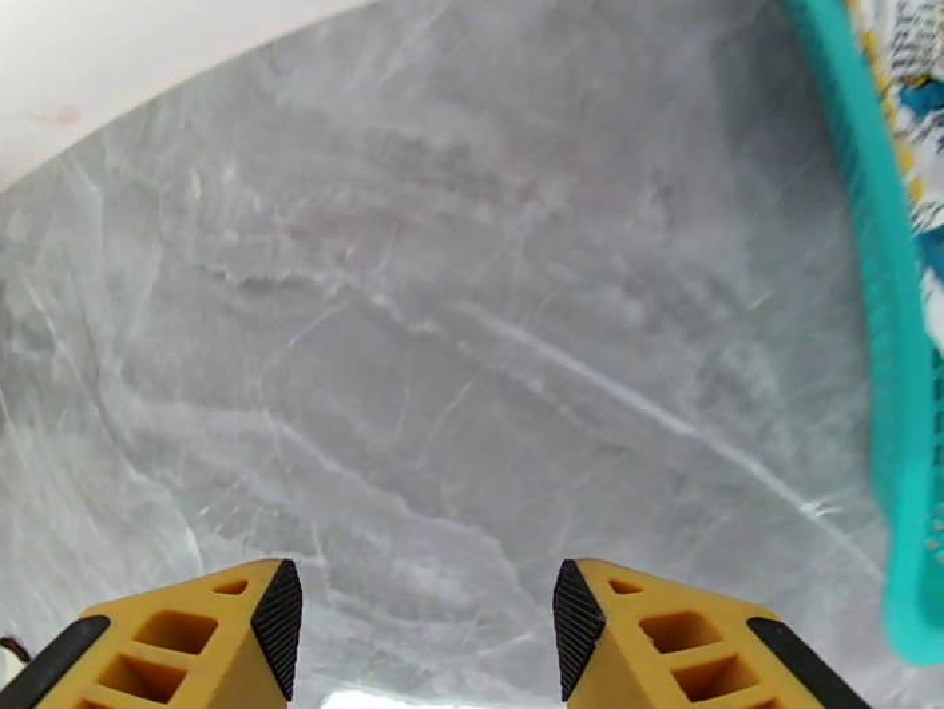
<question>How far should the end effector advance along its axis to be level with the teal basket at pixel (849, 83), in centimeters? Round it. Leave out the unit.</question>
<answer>8</answer>
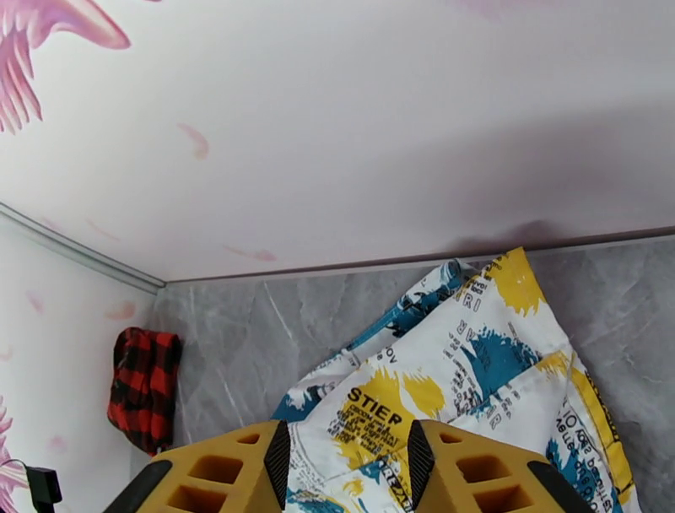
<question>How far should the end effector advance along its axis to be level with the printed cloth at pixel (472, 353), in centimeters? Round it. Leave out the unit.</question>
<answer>10</answer>
